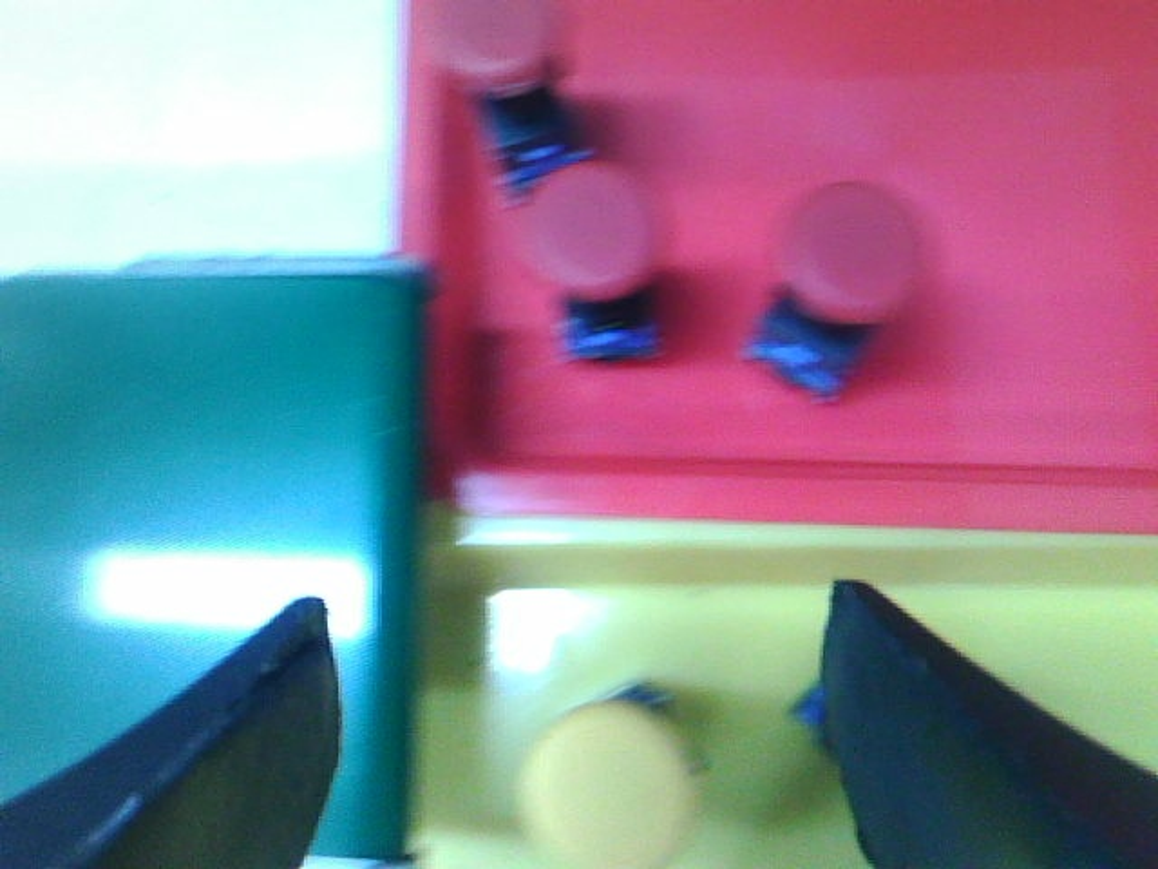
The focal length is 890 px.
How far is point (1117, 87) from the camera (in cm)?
31.4
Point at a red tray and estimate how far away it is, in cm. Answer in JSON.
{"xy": [1014, 147], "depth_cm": 31.1}
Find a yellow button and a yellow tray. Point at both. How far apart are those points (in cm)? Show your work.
Yellow button: pixel (607, 788), depth: about 20.0 cm
Yellow tray: pixel (724, 634), depth: about 27.9 cm
Gap in the image plane: about 4.2 cm
Depth gap = 27.9 - 20.0 = 7.9 cm
Distance = sqrt(gap in the image plane^2 + depth gap^2) = sqrt(4.2^2 + 7.9^2) = 8.9 cm
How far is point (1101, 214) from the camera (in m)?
0.303
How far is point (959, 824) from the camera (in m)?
0.082
